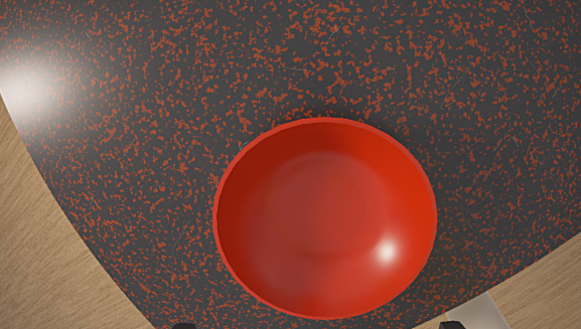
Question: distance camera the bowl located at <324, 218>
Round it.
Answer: About 25 centimeters.

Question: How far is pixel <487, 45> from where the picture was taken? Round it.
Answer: About 21 centimeters.

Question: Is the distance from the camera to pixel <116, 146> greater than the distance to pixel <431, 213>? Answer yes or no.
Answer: Yes.

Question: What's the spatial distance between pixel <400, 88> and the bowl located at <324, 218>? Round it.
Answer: About 11 centimeters.

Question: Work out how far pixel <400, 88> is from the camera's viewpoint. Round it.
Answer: About 22 centimeters.

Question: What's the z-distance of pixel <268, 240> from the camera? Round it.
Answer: About 26 centimeters.

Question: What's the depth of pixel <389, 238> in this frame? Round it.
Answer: About 24 centimeters.

